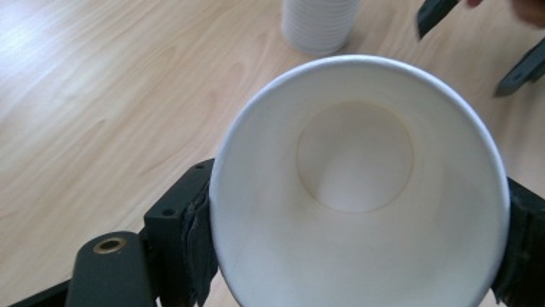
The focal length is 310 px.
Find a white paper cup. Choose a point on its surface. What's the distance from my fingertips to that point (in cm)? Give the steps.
Where the fingertips would meet: pixel (334, 190), depth ≈ 11.2 cm
White paper cup: pixel (359, 196), depth ≈ 13.5 cm
Ahead = object depth - fingertip depth = 13.5 - 11.2 = 2.3 cm
Right of the fingertips ≈ 1.3 cm
Down from the fingertips ≈ 0.4 cm
Distance = √(ahead² + right² + down²) = √(2.3² + 1.3² + 0.4²) = 2.7 cm
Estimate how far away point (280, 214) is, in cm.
11.0
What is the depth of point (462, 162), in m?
0.09
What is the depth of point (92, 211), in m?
0.23
